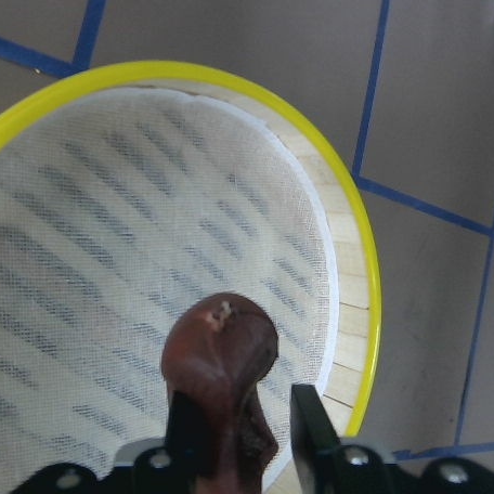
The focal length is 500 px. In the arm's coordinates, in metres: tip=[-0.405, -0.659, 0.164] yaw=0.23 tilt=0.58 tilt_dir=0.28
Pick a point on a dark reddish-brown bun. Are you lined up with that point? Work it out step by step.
Dark reddish-brown bun: at (219, 369)
Where the gripper would land: (244, 415)
Offset right in the picture ≈ -0.017 m
Offset up in the picture ≈ 0.023 m
Picture right, in the arm's axes = (cos(yaw), sin(yaw)) = (cos(0.23), sin(0.23)) = (0.974, 0.228)
Picture up, in the arm's axes = (-sin(yaw), cos(yaw)) = (-0.228, 0.974)
Move = offset right * picture right + offset up * picture up = -0.017 * (0.974, 0.228) + 0.023 * (-0.228, 0.974) = (-0.022, 0.019) m
Goal = tip + move = (-0.405, -0.659) + (-0.022, 0.019) = (-0.427, -0.640) m
Distance to move = sqrt((-0.022)^2 + 0.019^2) = 0.029 m
Lined up (within 0.02 m)? 0.029 >= 0.02, so no
